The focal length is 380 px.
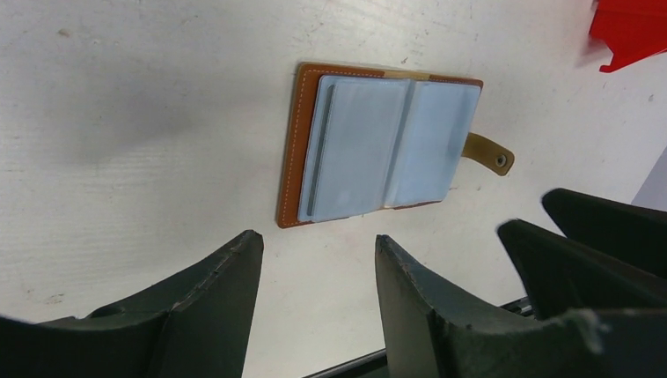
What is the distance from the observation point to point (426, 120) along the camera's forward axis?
0.27 metres

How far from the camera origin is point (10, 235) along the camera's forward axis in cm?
16.8

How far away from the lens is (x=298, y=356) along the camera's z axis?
1.092 ft

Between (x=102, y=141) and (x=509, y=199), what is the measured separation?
1.253 ft

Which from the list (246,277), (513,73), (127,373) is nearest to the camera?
(127,373)

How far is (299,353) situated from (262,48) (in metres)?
0.26

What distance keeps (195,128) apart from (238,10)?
0.197 ft

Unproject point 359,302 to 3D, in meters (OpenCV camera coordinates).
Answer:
(0.024, 0.103, 0.345)

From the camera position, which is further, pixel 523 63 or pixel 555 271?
pixel 523 63

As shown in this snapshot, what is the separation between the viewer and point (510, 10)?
0.915 ft

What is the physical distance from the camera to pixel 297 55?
205mm

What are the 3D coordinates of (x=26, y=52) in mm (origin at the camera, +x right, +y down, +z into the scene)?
(-117, -52, 144)

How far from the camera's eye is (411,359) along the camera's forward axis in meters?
0.08

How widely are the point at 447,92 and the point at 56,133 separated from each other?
0.23 meters

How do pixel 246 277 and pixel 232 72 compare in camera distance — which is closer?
pixel 246 277

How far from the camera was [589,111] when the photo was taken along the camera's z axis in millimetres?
418

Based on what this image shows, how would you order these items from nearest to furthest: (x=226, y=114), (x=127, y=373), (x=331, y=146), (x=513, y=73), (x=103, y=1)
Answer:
(x=127, y=373), (x=103, y=1), (x=226, y=114), (x=331, y=146), (x=513, y=73)

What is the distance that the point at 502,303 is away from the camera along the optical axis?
54.9cm

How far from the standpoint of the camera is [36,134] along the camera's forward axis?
6.17 inches

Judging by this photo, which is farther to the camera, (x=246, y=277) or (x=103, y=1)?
(x=103, y=1)

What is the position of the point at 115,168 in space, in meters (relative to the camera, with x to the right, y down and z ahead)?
(-0.104, -0.010, 0.180)

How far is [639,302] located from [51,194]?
0.26m

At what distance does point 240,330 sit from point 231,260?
0.082 ft
